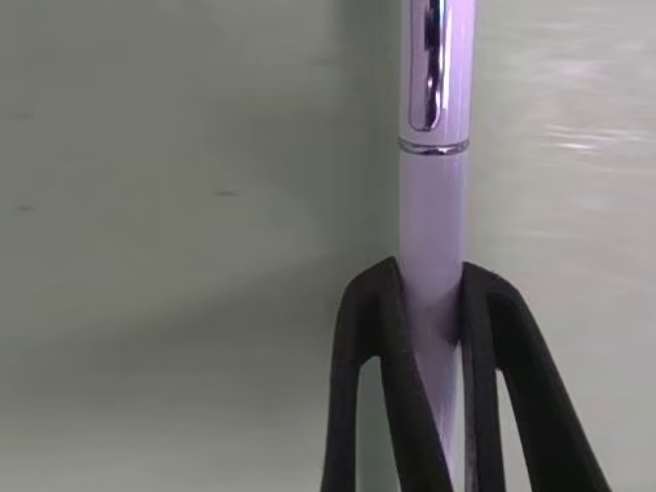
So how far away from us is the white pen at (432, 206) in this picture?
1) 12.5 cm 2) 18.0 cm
1
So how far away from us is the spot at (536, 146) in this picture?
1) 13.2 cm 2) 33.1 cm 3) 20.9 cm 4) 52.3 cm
1
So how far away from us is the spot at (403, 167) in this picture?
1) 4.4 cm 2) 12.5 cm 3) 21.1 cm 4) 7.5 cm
2
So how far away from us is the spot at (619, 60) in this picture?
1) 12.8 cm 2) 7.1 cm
1
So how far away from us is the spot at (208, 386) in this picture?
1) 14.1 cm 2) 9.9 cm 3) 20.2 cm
1
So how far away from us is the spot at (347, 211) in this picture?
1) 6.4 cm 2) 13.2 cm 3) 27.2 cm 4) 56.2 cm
2
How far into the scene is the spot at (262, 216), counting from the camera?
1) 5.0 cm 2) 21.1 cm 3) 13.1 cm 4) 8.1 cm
3
